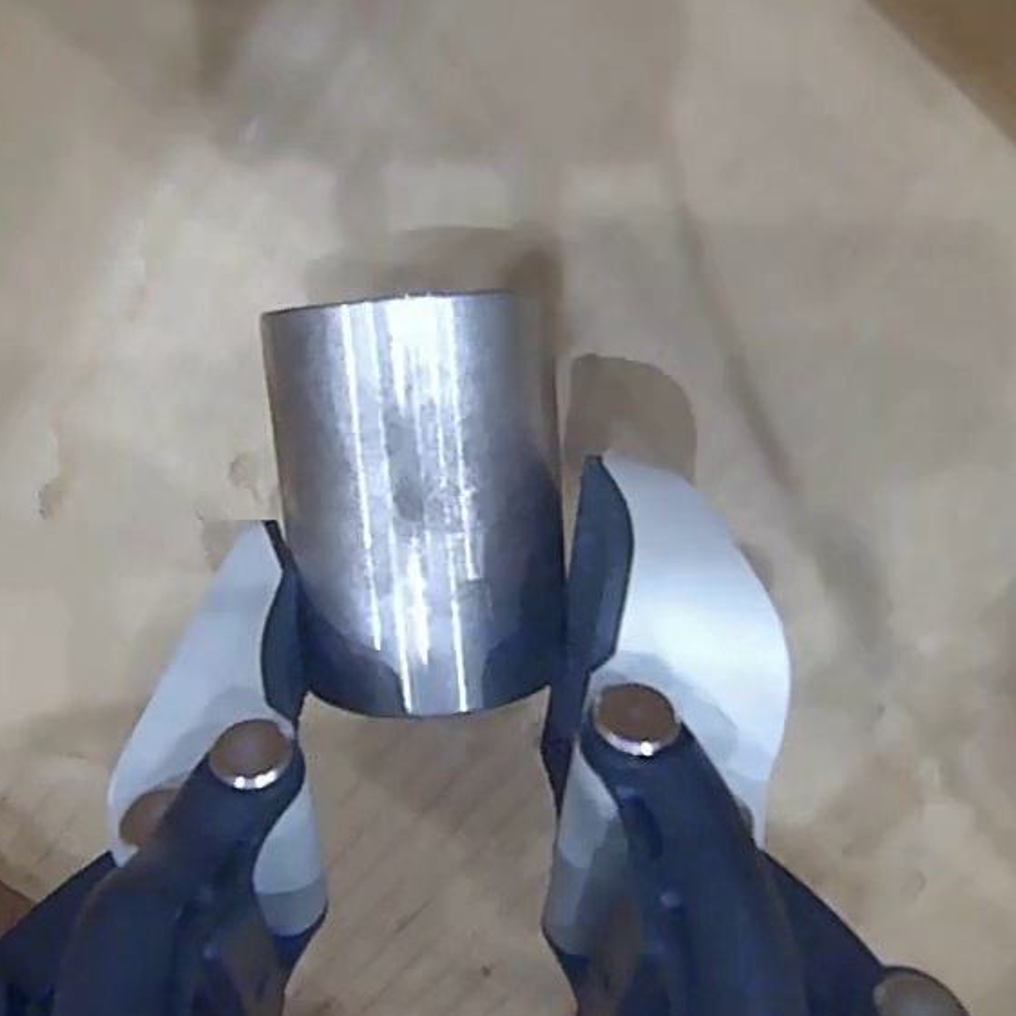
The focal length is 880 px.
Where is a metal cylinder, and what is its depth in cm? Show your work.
Pixel: (413, 493)
Edge pixels: (401, 294), (443, 715)
Size in pixels = sqrt((443 - 401)^2 + (715 - 294)^2) = 423 px
True size ≈ 4.9 cm
Depth = focal length * true size / size in pixels = 880 * 4.9 / 423 = 10.2 cm
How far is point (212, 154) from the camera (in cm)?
12.9
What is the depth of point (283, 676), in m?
0.102
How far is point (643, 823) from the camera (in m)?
0.080
